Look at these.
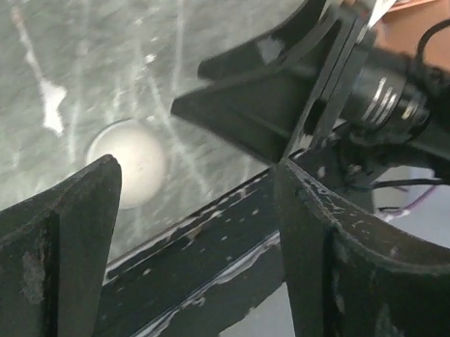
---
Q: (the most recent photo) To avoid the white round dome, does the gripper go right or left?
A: right
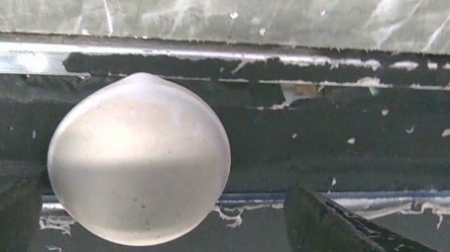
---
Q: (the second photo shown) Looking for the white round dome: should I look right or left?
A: left
